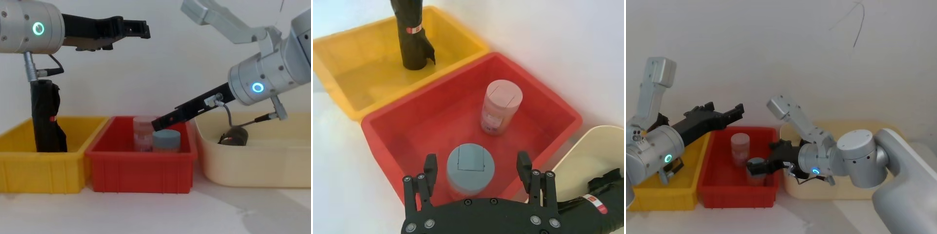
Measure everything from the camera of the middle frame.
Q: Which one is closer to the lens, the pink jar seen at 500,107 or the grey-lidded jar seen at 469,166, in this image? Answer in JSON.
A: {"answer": "grey-lidded jar"}
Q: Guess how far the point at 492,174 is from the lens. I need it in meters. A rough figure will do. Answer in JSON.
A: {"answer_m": 0.19}
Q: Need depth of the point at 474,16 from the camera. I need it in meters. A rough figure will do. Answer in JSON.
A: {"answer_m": 0.35}
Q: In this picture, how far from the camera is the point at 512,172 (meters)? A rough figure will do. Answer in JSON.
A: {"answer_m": 0.28}
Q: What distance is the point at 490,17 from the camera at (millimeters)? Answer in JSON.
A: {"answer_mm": 331}
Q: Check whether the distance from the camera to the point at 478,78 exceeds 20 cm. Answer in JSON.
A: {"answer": true}
